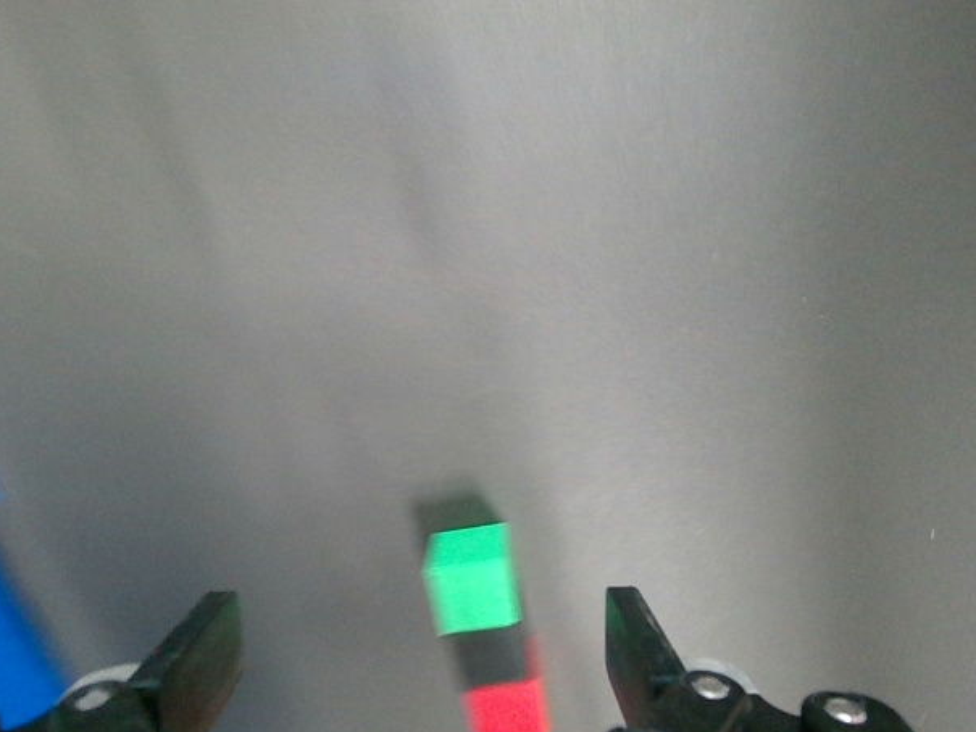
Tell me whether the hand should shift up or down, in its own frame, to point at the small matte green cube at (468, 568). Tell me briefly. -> Move the gripper down.
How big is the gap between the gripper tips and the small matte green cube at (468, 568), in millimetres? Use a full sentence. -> The distance separating the small matte green cube at (468, 568) from the fingertips is 117 mm.
